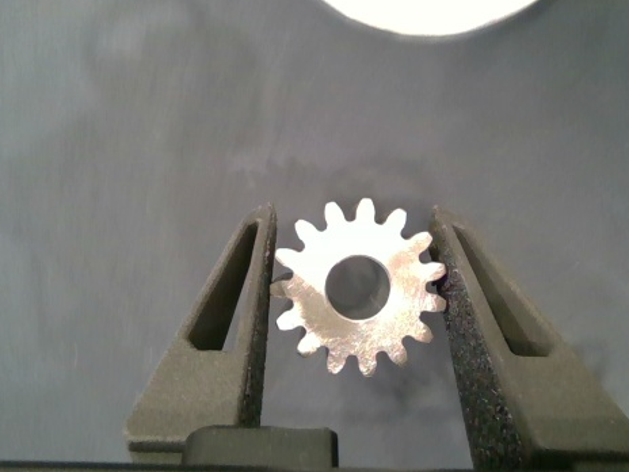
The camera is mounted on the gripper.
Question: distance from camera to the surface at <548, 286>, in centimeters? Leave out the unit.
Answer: 17.4

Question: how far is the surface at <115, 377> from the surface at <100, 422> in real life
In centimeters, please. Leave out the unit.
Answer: 2.0

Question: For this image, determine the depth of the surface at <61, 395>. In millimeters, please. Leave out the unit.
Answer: 177

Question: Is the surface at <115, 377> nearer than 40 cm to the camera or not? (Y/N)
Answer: Y

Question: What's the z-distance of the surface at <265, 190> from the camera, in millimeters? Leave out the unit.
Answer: 173

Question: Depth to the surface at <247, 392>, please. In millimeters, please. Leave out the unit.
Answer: 71

